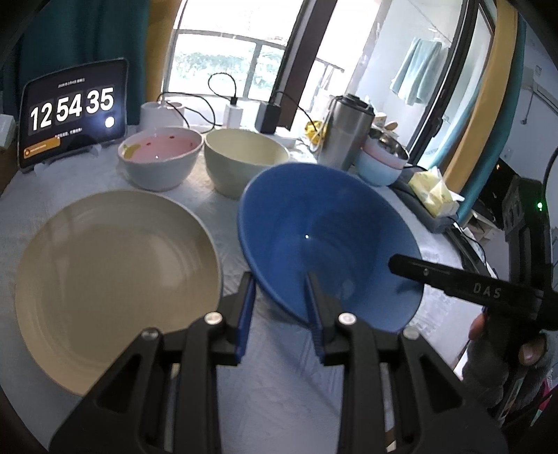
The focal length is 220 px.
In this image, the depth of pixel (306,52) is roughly 44.1 centimetres.
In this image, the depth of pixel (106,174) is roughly 23.7 centimetres.
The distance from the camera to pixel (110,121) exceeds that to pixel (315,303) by 17.6 centimetres.
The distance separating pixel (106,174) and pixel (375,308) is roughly 37.5 centimetres.
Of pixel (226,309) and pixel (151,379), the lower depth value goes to pixel (151,379).
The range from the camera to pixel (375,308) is 15.0 centimetres.
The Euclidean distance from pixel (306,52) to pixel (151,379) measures 66.4 centimetres.
